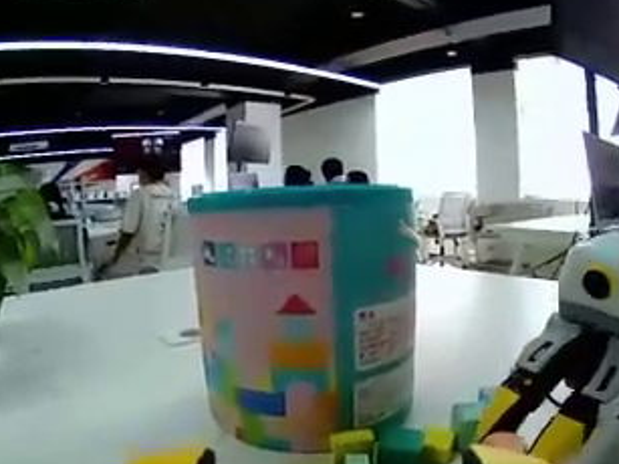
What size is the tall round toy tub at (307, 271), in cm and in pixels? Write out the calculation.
Physical size ≈ 17.2 cm
Edges: (201, 325), (414, 312)
Apparent size = √((414 − 201)² + (325 − 312)²) = 213 px
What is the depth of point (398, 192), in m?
0.31
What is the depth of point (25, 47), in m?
2.79
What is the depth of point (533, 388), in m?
0.26
